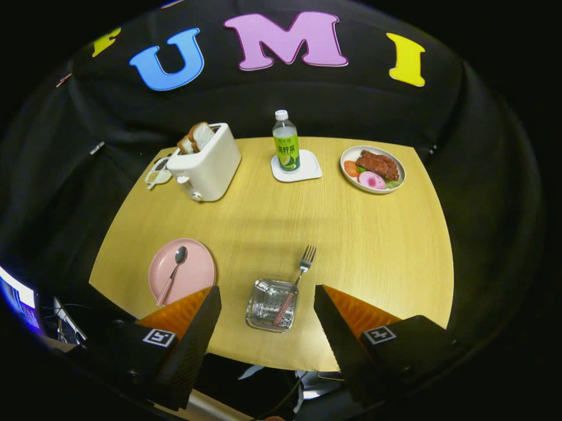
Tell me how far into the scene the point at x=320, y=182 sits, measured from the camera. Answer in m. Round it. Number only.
0.53
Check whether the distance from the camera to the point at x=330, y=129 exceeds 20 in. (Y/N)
Y.
